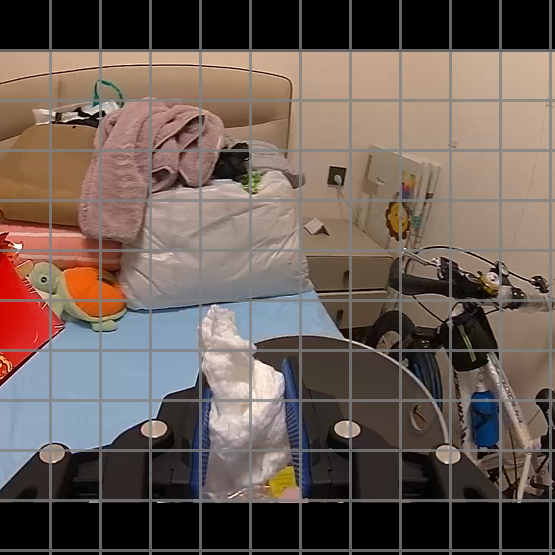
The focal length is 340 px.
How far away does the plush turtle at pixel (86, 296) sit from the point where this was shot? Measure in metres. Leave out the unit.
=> 0.661
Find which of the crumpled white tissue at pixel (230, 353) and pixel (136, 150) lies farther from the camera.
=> pixel (136, 150)
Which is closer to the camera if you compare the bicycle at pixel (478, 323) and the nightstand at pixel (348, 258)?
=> bicycle
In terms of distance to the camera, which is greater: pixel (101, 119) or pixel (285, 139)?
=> pixel (285, 139)
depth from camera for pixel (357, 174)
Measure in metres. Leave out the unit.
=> 1.520
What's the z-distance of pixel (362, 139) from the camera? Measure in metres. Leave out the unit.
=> 1.417
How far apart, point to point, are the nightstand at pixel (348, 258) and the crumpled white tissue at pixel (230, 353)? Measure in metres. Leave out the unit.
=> 1.219
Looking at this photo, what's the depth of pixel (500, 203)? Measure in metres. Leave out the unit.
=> 0.905
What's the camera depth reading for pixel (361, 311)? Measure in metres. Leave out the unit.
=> 1.416
